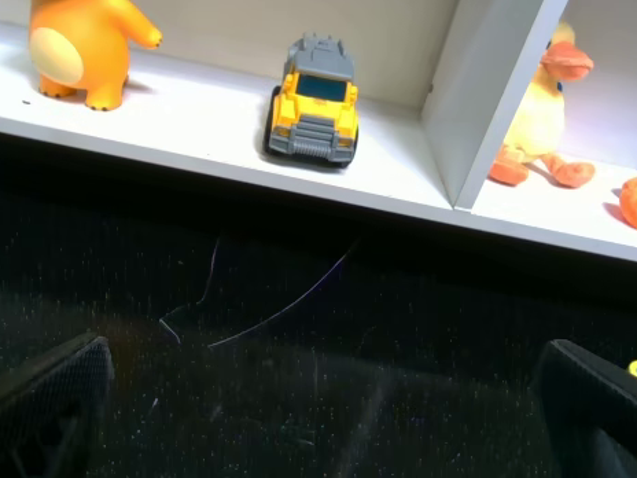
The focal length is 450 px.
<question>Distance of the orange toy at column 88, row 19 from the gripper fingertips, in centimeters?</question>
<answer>Estimated at 29.4 cm.</answer>
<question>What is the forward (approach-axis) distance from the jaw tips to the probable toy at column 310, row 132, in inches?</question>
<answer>8.5 in.</answer>
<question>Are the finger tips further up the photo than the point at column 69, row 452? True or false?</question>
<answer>True.</answer>
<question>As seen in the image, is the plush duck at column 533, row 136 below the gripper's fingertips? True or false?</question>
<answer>False.</answer>
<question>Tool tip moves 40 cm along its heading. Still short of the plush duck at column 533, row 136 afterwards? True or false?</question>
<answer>false</answer>
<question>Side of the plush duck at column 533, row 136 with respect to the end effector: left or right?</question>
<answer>Looks like right.</answer>
